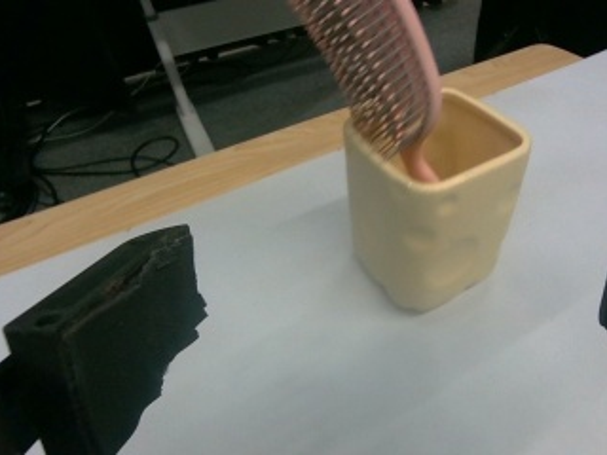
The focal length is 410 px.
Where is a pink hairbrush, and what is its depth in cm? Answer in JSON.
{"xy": [367, 33], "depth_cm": 16.4}
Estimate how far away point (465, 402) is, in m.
0.232
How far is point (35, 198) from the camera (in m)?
1.350
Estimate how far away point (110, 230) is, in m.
0.365
